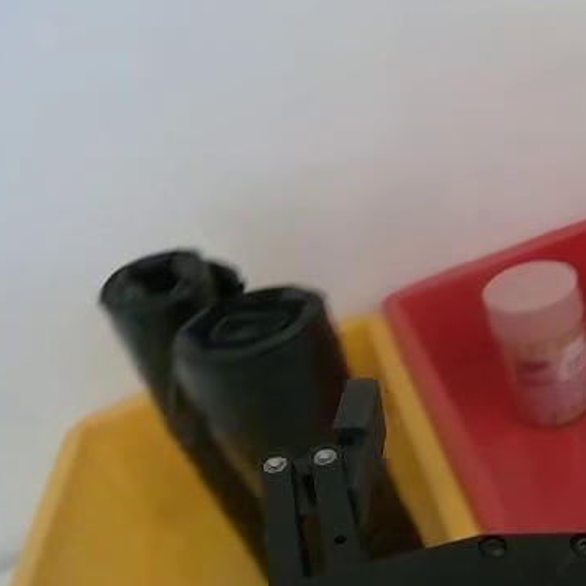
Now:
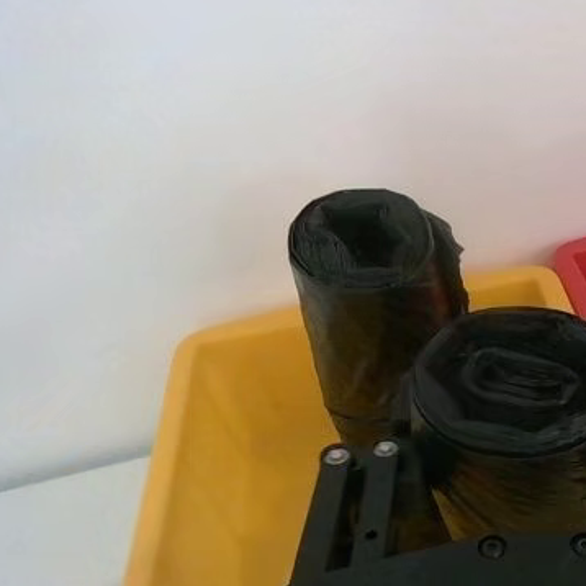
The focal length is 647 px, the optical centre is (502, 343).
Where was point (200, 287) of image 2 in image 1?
[82, 378]
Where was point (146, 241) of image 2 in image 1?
[27, 344]
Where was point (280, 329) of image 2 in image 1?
hidden
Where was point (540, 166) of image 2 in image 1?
[349, 231]
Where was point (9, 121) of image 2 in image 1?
out of view
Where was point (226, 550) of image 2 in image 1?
out of view
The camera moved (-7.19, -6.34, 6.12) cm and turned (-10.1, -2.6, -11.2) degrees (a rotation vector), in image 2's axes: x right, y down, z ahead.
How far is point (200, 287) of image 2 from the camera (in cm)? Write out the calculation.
In image 1: (82, 378)
Lens distortion: small
Corrected for the turn = (82, 378) rotated by (10.1, 2.6, 11.2) degrees = (128, 186)
Parallax in y = 186 - 287 = -101 px
Pixels from centre = 186 - 343 = -157 px
Depth = (focal length · move down - pixels from centre · move ahead) / parallax = (647 · (-6.34) - (-157) · 6.12) / (-101) = (-4101.98 - (-960.84)) / (-101) = -3141.14 / (-101) = 31.1 cm
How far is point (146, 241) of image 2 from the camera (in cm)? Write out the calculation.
In image 1: (27, 344)
Lens distortion: too large to triangulate
Depth ≈ 28.6 cm
